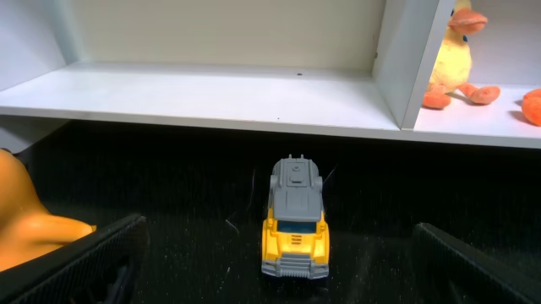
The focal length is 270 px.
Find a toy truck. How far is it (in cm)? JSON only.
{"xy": [296, 228], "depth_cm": 22.2}
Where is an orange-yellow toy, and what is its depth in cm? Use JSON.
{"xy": [36, 231], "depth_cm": 19.5}
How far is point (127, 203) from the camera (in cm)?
32.9
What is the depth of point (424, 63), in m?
0.25
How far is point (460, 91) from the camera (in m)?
0.37
